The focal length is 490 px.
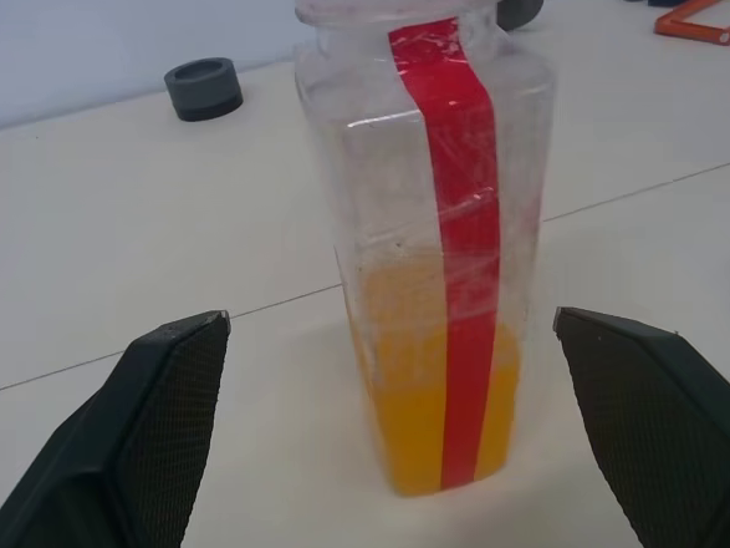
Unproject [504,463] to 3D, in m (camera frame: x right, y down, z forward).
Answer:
(0.045, 0.061, 0.156)

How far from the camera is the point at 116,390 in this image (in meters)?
0.07

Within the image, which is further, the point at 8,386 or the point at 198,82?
the point at 198,82

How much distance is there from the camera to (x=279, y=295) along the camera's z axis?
0.23m

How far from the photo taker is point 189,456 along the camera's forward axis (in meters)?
0.08

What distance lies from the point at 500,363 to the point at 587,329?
0.04m

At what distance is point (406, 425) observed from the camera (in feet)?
0.44

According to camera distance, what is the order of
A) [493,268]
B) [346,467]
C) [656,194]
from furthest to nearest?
[656,194], [346,467], [493,268]

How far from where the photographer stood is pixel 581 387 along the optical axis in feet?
0.31

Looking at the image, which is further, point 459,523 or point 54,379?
point 54,379

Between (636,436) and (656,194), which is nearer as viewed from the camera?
(636,436)

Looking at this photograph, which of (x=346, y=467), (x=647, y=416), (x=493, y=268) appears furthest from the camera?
(x=346, y=467)

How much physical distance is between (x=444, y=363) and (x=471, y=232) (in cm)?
3.6

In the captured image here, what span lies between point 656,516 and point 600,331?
0.099 ft

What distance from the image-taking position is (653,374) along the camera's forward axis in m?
0.07

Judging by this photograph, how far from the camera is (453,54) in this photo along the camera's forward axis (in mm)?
94

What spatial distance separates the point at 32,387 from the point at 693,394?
0.24 meters

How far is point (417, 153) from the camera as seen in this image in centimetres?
9.2

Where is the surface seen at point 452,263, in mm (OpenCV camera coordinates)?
(19, -2, 106)

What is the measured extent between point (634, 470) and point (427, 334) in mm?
51

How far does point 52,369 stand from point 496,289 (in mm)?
202

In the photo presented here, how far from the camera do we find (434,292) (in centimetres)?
11.0

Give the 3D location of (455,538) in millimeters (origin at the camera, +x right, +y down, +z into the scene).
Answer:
(27, 77, 140)
